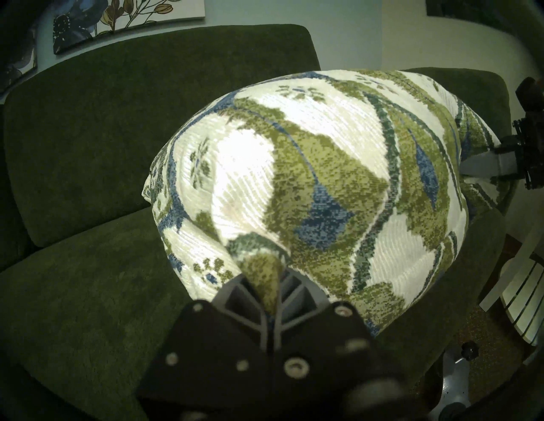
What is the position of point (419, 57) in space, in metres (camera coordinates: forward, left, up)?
(1.046, -0.924, 0.967)

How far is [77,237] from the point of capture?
41.4cm

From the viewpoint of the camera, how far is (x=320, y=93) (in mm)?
129

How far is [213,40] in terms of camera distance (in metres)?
0.494

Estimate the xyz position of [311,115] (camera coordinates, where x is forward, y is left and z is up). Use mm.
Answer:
(117, -23, 56)

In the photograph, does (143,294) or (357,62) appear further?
(357,62)

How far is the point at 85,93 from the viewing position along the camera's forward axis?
37.7 cm

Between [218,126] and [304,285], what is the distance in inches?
3.83

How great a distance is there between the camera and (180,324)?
6.9 cm

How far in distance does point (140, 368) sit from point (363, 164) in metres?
0.281

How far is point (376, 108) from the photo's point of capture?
0.129 m

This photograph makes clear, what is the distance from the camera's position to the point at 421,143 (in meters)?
0.131

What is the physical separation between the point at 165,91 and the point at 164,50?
119 millimetres

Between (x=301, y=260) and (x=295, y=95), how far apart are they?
0.333 ft

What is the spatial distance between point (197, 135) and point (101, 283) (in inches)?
12.45

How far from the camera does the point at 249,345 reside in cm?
6.1

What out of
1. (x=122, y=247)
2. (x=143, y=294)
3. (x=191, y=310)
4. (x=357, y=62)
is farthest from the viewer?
(x=357, y=62)

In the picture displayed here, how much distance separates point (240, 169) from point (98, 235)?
47.4 centimetres

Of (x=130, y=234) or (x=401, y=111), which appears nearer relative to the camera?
(x=401, y=111)

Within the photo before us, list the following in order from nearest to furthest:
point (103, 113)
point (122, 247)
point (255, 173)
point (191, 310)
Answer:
point (191, 310), point (255, 173), point (122, 247), point (103, 113)

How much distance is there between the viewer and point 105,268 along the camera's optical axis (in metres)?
0.311

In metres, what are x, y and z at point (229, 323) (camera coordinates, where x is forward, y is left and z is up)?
(0.071, 0.015, -0.040)
